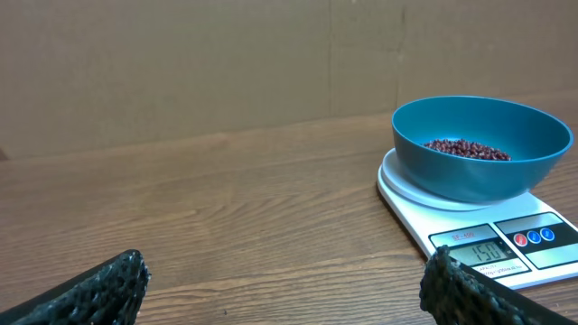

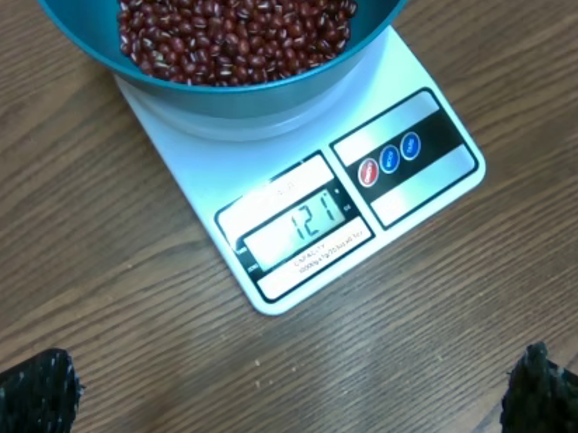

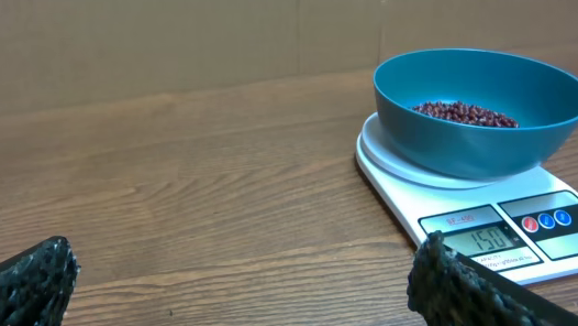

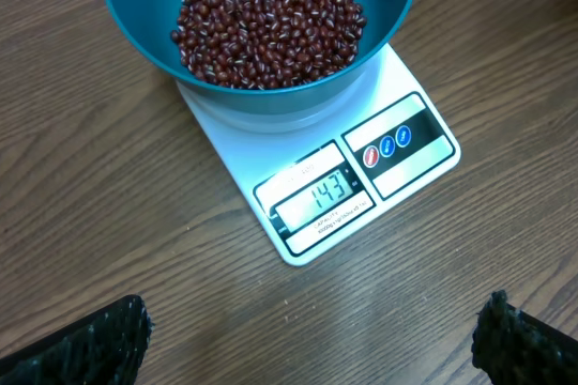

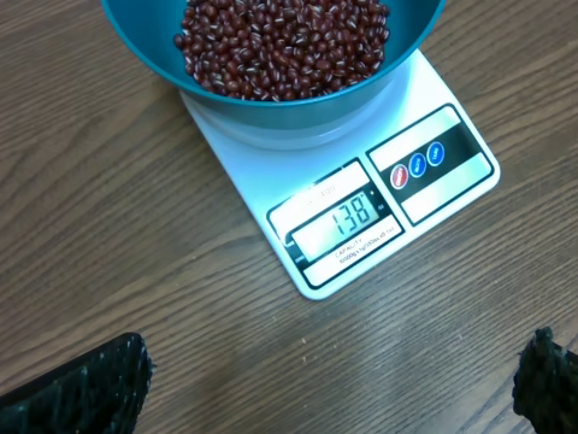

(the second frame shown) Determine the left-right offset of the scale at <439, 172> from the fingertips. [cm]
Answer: 7.7 right
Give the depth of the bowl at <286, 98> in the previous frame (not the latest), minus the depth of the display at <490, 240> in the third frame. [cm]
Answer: -9.5
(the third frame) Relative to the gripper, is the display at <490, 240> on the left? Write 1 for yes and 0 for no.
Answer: 0
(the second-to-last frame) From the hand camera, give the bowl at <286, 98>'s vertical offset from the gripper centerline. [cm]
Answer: 3.8 up
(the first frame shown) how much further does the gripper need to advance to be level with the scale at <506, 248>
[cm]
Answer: 13.8
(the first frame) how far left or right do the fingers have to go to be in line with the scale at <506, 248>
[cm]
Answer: 20.2 right
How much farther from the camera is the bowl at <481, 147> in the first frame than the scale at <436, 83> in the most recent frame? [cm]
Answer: 10.5
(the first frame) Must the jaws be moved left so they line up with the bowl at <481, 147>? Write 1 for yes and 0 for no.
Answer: 0
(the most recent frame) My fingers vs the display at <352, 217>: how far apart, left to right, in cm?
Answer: 0.7 right
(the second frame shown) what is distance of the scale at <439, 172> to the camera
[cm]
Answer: 25.0
